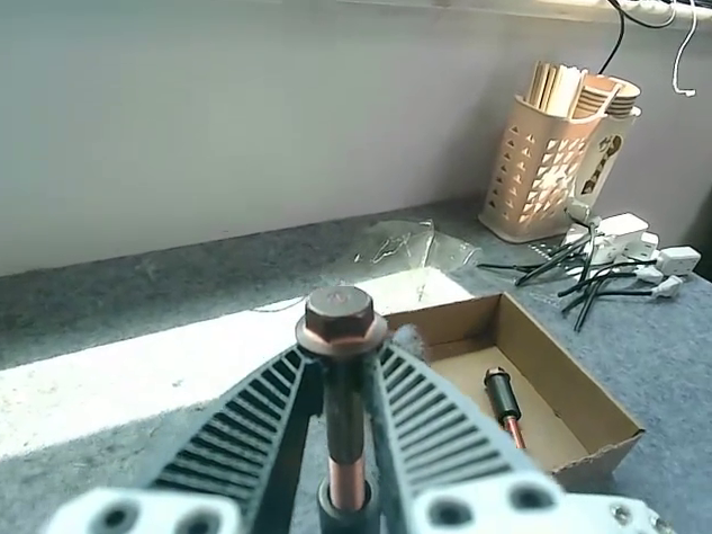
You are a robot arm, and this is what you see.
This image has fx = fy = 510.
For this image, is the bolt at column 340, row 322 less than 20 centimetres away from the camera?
Yes.
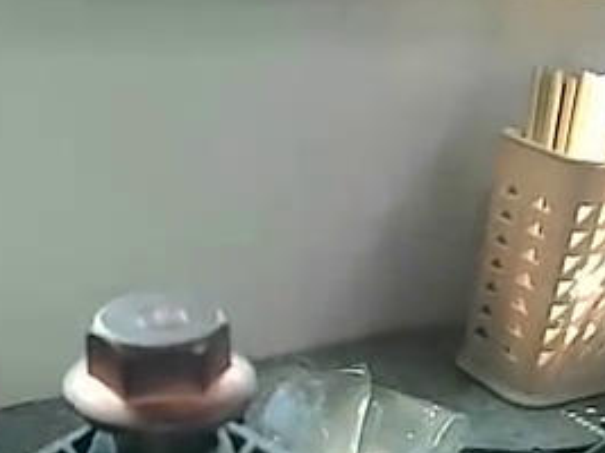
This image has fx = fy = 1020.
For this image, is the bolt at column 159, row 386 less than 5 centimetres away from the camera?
No.
